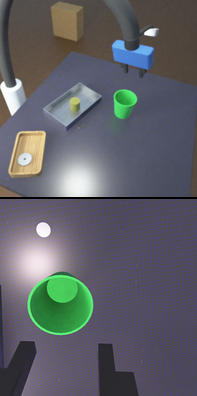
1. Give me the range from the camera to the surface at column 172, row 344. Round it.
~0.42 metres
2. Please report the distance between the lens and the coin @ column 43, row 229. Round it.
~0.28 metres
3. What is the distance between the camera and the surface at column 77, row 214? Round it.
~0.29 metres
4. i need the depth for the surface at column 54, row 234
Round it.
~0.29 metres
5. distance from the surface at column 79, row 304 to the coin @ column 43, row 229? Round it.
~0.14 metres
